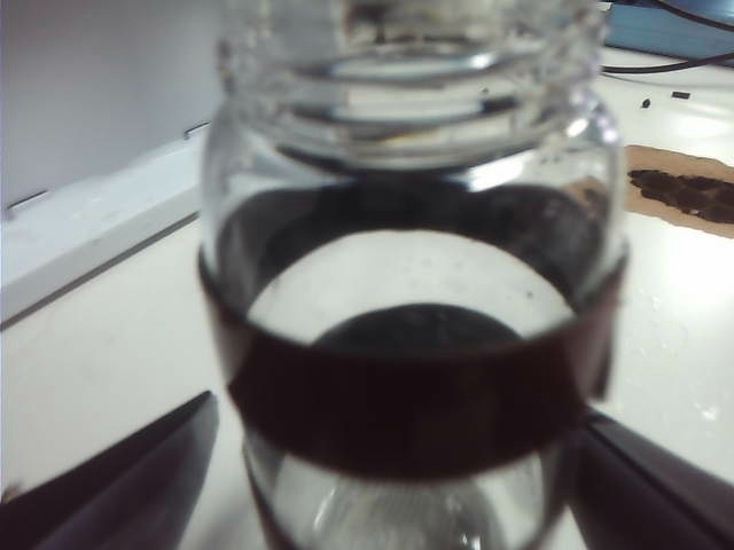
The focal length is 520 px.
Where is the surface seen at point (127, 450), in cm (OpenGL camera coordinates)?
(-3.6, -2.5, -7.6)

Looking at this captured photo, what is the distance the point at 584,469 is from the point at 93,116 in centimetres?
26.5

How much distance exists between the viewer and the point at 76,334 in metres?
0.23

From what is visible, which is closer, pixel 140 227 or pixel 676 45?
pixel 140 227

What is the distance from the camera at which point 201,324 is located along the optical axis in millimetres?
224

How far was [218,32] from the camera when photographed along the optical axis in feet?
0.97

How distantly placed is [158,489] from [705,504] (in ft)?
0.25

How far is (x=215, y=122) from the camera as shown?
0.993 feet

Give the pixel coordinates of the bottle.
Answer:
(413, 287)

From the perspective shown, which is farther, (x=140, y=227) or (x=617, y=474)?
(x=140, y=227)

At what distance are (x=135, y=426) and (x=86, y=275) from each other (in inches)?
3.42

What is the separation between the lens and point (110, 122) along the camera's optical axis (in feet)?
0.87

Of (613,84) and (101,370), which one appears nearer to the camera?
(101,370)

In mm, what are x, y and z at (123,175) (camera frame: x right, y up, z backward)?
(-137, 54, -283)

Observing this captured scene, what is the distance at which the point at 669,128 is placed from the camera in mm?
327

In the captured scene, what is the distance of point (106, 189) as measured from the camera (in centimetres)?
27.6

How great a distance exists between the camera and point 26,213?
248 mm
